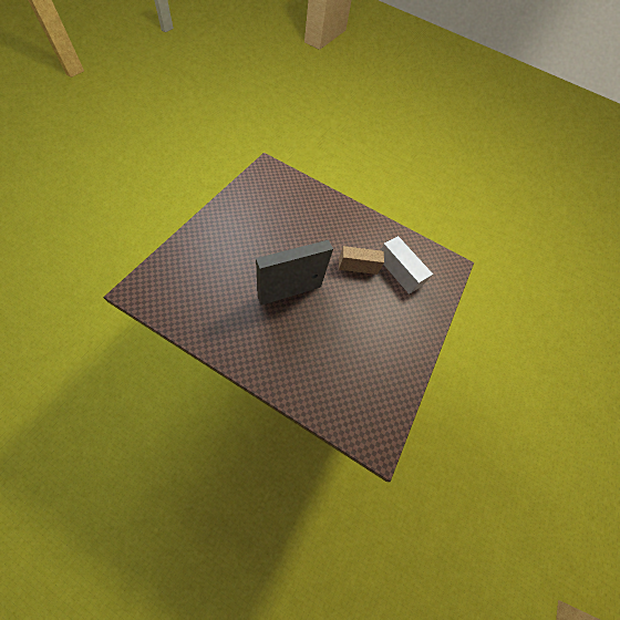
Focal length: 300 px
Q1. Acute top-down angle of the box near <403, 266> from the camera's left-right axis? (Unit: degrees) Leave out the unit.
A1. 56

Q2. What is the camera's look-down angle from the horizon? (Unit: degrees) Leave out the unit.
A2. 62

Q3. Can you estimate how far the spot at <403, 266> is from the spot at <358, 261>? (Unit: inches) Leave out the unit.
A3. 5.1

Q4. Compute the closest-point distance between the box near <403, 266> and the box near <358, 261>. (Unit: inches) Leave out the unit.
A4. 0.6

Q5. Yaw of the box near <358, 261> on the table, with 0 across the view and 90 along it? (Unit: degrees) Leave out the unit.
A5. 3

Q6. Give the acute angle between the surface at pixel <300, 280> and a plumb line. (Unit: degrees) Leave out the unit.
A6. 0

